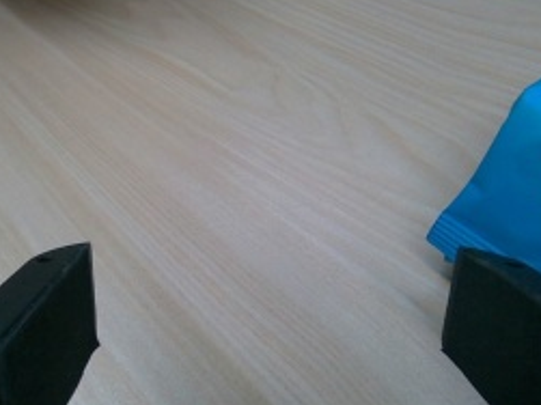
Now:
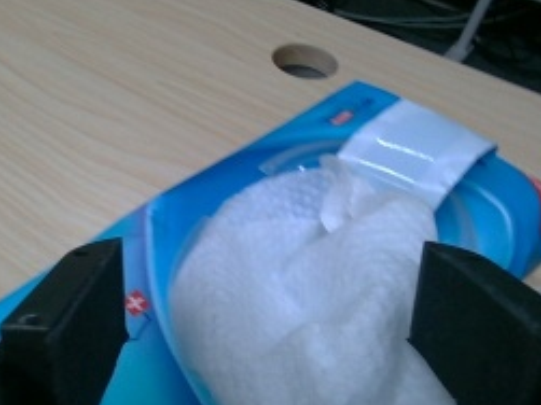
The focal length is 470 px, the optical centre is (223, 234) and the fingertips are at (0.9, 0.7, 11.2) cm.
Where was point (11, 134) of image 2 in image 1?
[360, 12]
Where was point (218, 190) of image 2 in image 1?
out of view
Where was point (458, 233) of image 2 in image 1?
out of view
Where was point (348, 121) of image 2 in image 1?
out of view
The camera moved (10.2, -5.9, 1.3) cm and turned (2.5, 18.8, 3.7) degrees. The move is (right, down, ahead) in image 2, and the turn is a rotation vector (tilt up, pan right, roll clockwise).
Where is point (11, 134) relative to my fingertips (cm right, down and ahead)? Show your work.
Same point in image 1: (360, 12)
Lens distortion: small
With the camera's turn undone = (360, 12) rotated by (-2.5, -18.8, -3.7) degrees = (188, 41)
Parallax in x = 188 - 11 = 177 px
Pixels from centre = 188 - 223 = -35 px
Depth = (focal length * move right - pixels from centre * move ahead) / parallax = (470 * 10.2 - (-35) * 1.3) / 177 = (4794 - (-45.5)) / 177 = 4839.5 / 177 = 27.3 cm
Right of the camera = (x - centre x) * depth / focal length = (11 - 223) * 27.3 / 470 = -12.3 cm
Down from the camera = (y - centre y) * depth / focal length = (134 - 234) * 27.3 / 470 = -5.8 cm
Offset = (right, down, depth) - fingertips = (-12.3, -5.8, 27.3) - (0.9, 0.7, 11.2) = (-13.2, -6.5, 16.1) cm
Would closing now pinch that exact spot? no
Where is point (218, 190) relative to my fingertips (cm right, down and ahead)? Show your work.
Same point in image 1: out of view, so can't triangulate
Depth: about 16.8 cm
Right of the camera = (x - centre x) * depth / focal length = (218 - 223) * 16.8 / 470 = -0.2 cm
Down from the camera = (y - centre y) * depth / focal length = (190 - 234) * 16.8 / 470 = -1.6 cm
Offset = (right, down, depth) - fingertips = (-0.2, -1.6, 16.8) - (0.9, 0.7, 11.2) = (-1.1, -2.3, 5.6) cm
Would closing now pinch that exact spot? no
